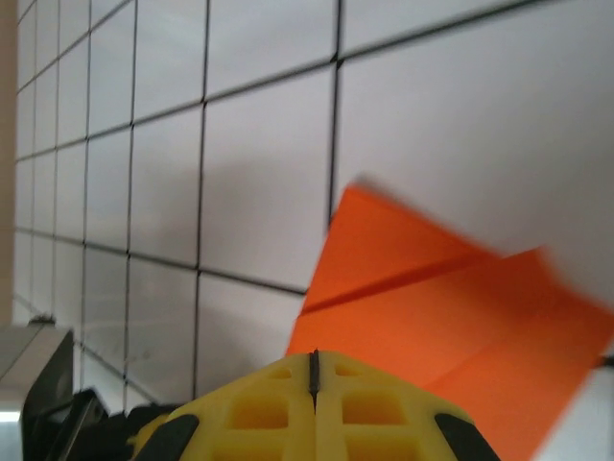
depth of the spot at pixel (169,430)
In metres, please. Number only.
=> 0.060
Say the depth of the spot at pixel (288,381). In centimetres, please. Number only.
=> 7.5
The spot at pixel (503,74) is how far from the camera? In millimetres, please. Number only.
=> 115
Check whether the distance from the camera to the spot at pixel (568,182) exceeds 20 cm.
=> no
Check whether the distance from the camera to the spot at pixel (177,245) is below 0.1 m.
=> no
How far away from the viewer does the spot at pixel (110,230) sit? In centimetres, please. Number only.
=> 31.8
